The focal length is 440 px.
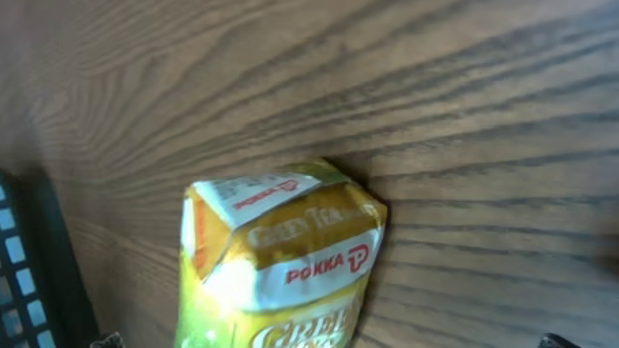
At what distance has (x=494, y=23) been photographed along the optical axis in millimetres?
110

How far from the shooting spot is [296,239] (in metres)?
0.12

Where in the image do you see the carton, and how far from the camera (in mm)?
(270,299), 124 mm

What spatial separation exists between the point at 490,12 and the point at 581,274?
0.228 ft

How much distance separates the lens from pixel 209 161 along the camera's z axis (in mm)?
230

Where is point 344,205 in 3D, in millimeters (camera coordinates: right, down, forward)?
(11, 10, 137)

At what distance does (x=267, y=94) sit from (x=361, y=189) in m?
0.06

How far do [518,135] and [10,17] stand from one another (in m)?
0.52

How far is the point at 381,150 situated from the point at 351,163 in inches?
0.58

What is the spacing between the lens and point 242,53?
190mm

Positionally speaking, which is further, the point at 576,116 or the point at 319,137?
the point at 319,137

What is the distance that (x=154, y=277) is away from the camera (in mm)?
330

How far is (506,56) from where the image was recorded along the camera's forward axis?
110 mm

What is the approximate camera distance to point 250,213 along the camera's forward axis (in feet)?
0.41

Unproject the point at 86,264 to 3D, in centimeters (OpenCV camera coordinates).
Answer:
(-24.0, 9.7, 48.0)

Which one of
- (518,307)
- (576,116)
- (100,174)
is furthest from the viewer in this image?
(100,174)

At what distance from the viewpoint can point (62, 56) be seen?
0.37 metres

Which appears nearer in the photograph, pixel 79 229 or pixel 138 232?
pixel 138 232
